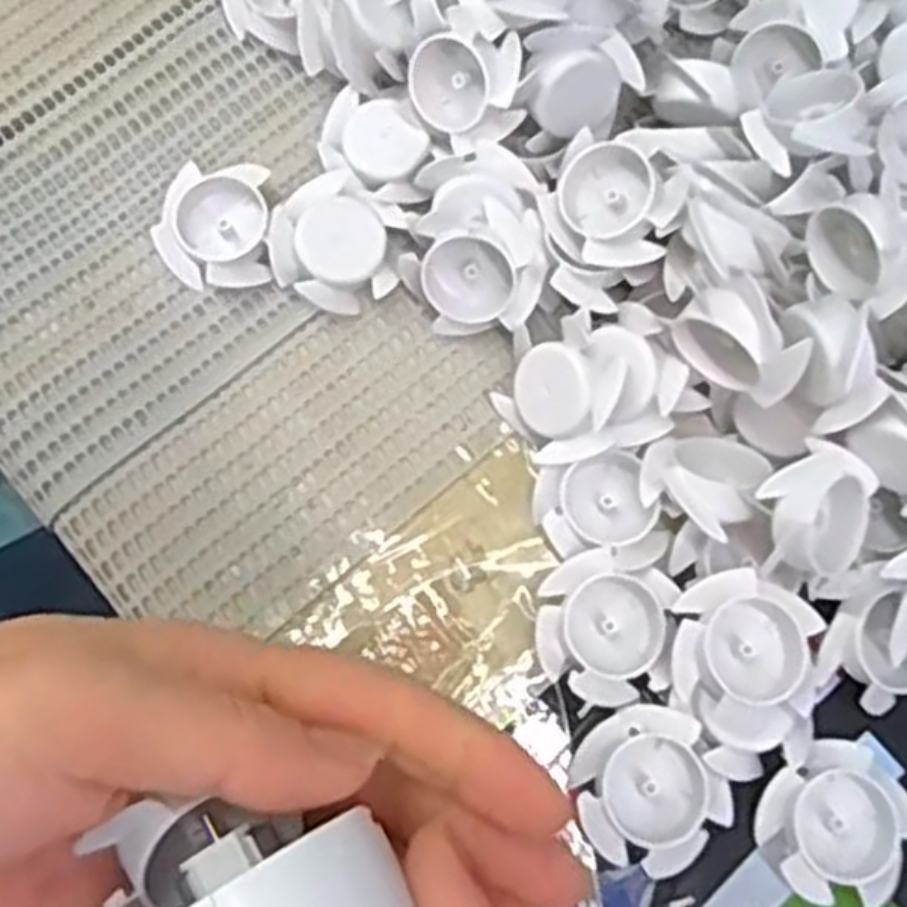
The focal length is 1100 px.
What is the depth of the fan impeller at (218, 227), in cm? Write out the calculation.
Edges: (194, 164), (194, 290)
True size ≈ 3.9 cm
Size in pixels = 290 − 164 = 126 px
Depth = focal length × true size ÷ size in pixels = 1100 × 3.9 ÷ 126 = 34.0 cm
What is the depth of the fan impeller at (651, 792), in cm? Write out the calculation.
Edges: (654, 704), (654, 879)
True size ≈ 4.6 cm
Size in pixels = 879 − 704 = 175 px
Depth = focal length × true size ÷ size in pixels = 1100 × 4.6 ÷ 175 = 28.9 cm
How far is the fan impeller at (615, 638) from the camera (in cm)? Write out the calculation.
Edges: (603, 550), (603, 707)
True size ≈ 4.3 cm
Size in pixels = 707 − 550 = 157 px
Depth = focal length × true size ÷ size in pixels = 1100 × 4.3 ÷ 157 = 30.1 cm
